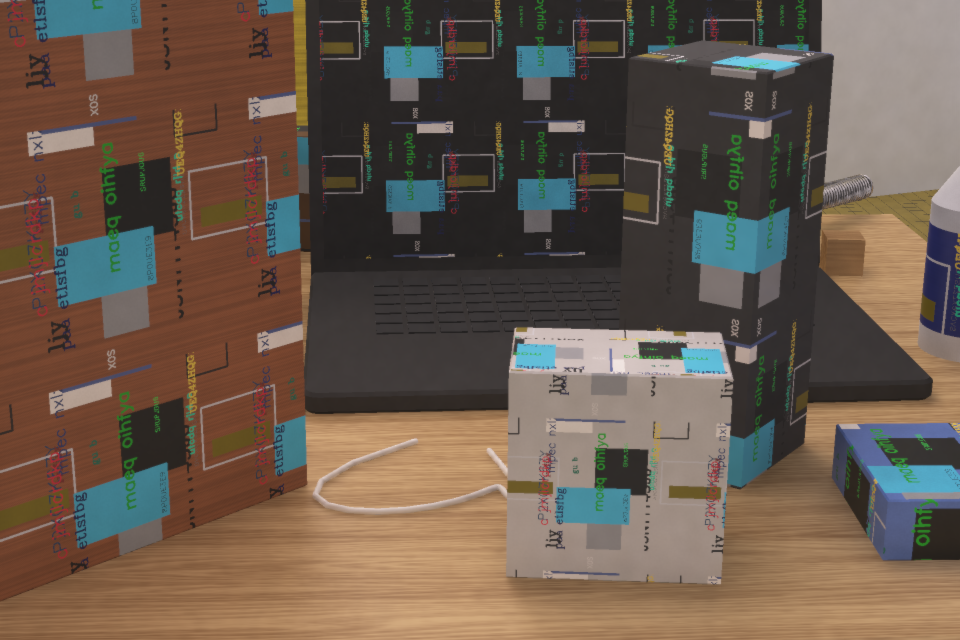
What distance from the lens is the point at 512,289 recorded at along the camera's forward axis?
1.014 m

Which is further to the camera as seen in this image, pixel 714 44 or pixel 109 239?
pixel 714 44

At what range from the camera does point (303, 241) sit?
113.9 centimetres

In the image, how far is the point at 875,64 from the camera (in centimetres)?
496.5

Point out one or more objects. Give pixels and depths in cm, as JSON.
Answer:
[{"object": "box", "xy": [730, 222], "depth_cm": 71.8}]

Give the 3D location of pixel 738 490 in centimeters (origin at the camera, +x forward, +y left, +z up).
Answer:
(75.1, -12.3, -8.1)

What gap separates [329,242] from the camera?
3.443 feet

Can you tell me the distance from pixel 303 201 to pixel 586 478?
53.2 cm

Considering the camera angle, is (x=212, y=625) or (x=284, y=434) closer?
(x=212, y=625)

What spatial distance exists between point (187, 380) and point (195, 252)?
0.057 metres

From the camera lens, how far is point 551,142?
3.462 ft

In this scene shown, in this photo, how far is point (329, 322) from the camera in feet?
3.118

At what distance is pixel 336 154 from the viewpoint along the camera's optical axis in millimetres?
1045

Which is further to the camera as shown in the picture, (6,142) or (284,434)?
(284,434)

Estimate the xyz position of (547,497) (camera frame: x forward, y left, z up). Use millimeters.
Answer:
(652, -28, -73)

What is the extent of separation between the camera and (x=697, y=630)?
62.4cm

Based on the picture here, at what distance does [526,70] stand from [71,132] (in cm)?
48.2

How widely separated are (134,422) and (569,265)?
0.452m
